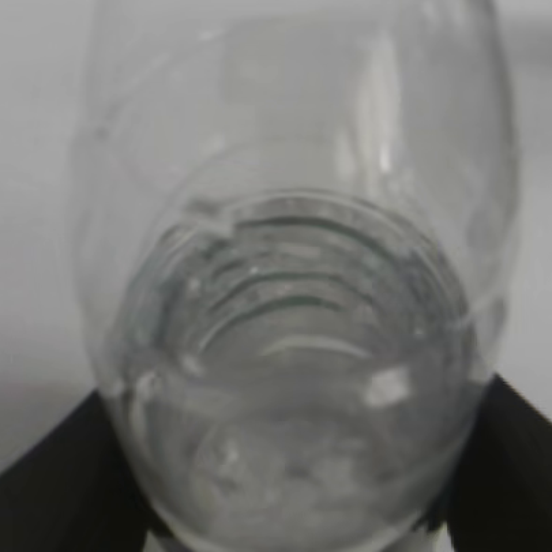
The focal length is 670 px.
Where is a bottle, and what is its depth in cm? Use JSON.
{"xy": [295, 160], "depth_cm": 26.7}
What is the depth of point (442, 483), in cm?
11.1
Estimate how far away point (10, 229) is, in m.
0.23
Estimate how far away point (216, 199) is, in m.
0.25
